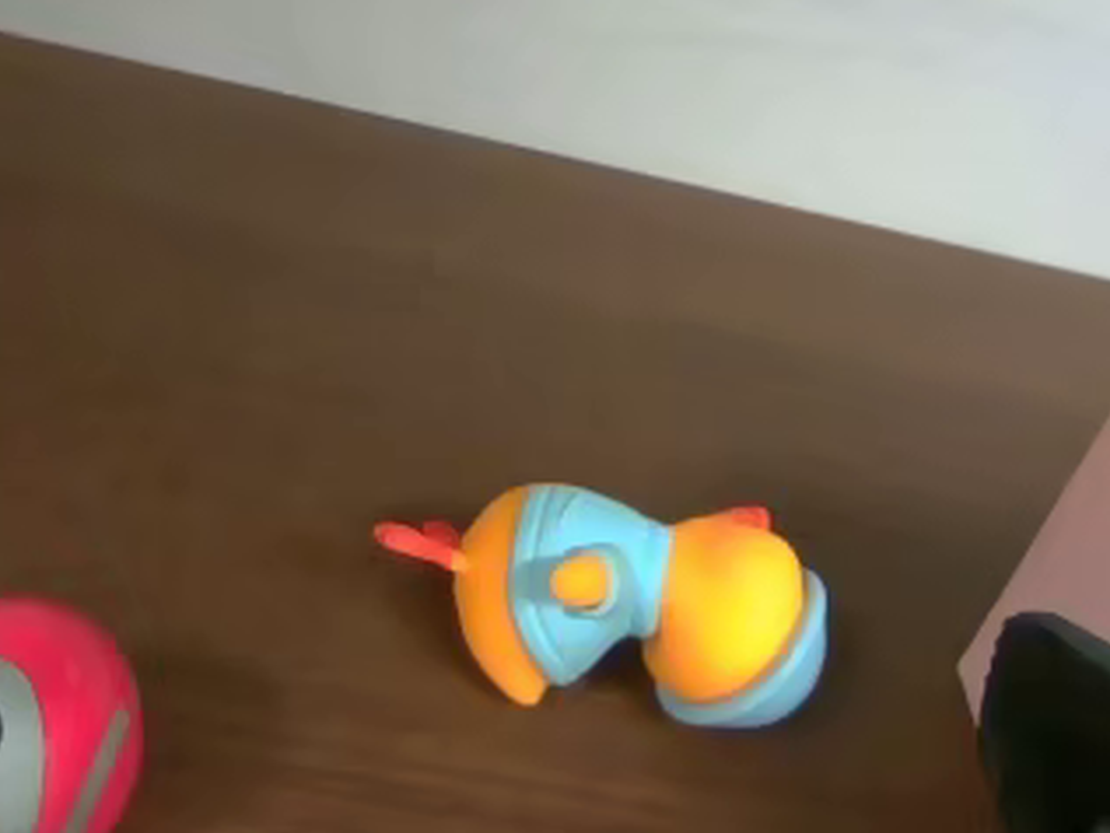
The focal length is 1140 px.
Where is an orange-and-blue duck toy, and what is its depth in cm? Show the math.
Pixel: (579, 575)
Edges: (458, 585), (823, 627)
Size in the image = sqrt((823 - 458)**2 + (627 - 585)**2) = 367 px
Physical size ~ 9.6 cm
Distance = focal length * physical size / size in the image = 1140 * 9.6 / 367 = 29.8 cm
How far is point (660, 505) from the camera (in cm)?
38.7
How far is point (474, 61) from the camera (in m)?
0.605
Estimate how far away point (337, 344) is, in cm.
43.3
